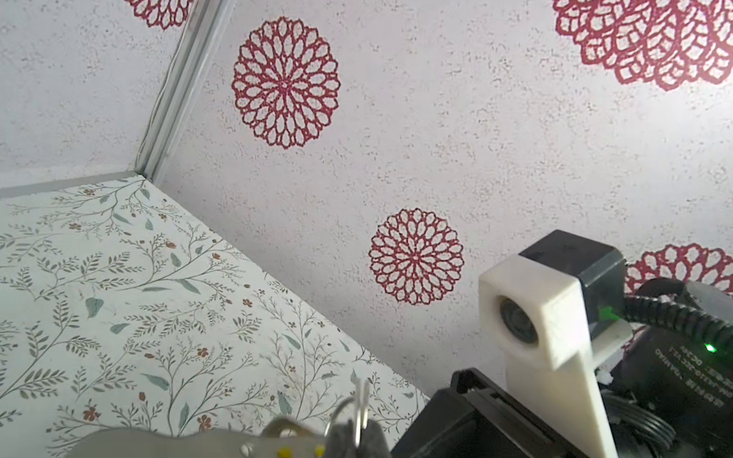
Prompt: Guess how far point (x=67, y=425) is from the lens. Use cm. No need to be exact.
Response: I'd estimate 34 centimetres.

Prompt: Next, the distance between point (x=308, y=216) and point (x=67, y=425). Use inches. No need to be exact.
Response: Roughly 18 inches.

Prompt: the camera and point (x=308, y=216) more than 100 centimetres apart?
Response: no

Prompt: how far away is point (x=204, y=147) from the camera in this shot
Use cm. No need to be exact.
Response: Roughly 75 centimetres from the viewpoint.

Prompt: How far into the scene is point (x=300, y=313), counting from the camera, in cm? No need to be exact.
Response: I'd estimate 66 centimetres.

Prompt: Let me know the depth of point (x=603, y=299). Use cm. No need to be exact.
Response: Its depth is about 14 centimetres.

